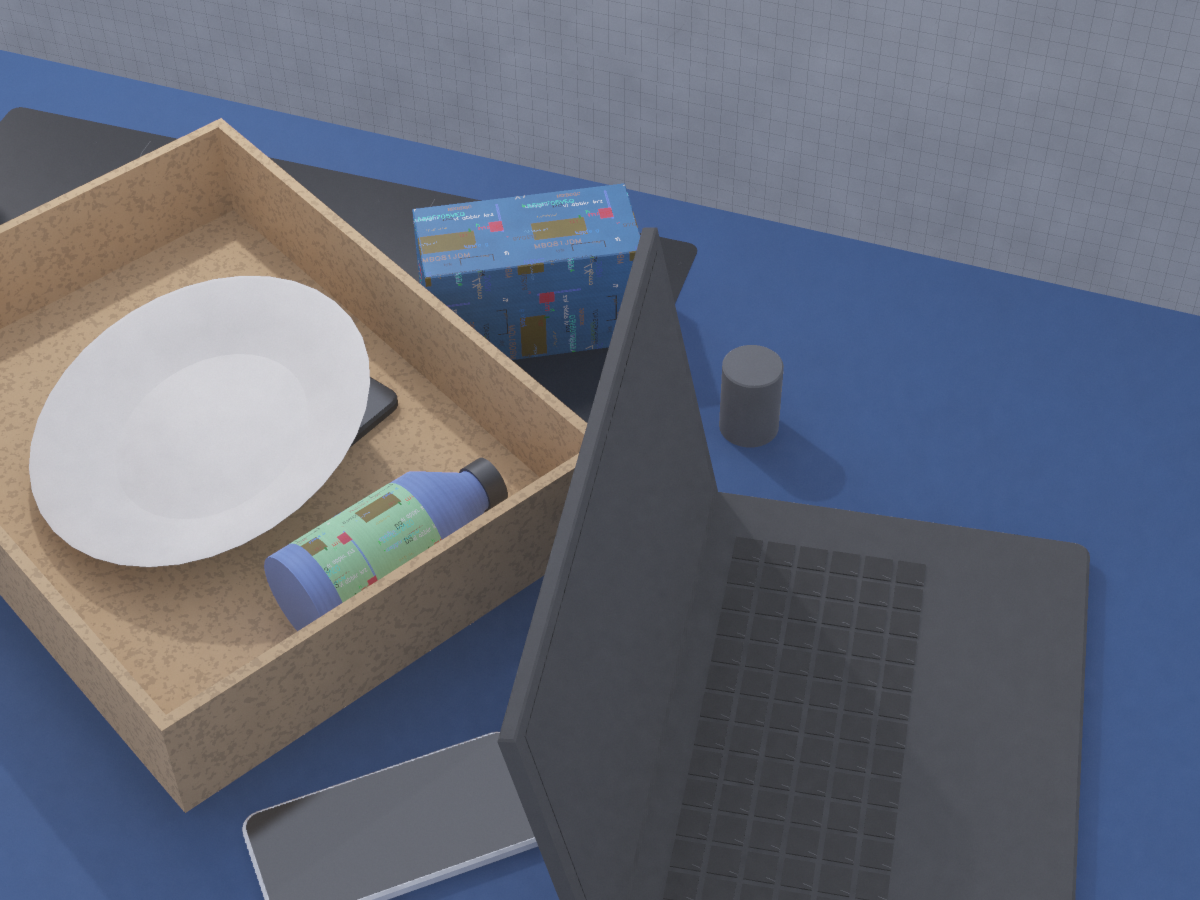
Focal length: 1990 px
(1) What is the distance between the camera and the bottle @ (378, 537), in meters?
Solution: 1.11m
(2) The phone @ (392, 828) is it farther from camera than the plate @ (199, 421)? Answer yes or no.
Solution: no
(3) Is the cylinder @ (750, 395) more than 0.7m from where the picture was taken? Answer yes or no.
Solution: yes
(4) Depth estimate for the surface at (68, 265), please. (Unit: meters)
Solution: 1.32m
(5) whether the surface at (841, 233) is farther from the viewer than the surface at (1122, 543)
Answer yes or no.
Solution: yes
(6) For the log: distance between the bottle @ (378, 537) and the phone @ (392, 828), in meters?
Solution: 0.16m
